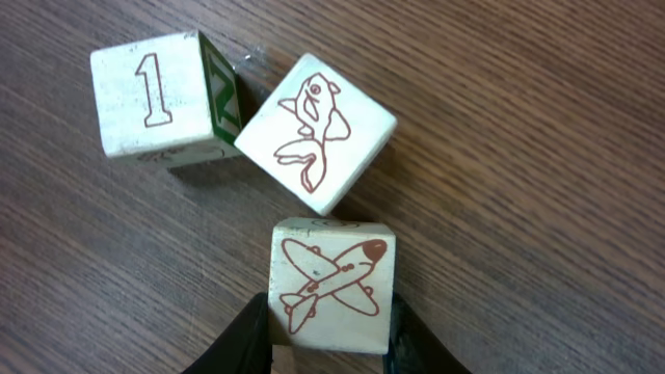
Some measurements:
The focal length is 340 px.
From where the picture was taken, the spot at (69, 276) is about 118 mm away.
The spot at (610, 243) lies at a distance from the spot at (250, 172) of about 120 mm.
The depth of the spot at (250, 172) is 115 mm.
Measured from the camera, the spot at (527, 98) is 111 mm away.
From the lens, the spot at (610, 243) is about 108 mm away.
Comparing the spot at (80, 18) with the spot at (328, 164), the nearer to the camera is the spot at (328, 164).
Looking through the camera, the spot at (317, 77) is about 84 mm away.
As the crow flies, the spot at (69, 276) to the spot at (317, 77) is 112 mm.
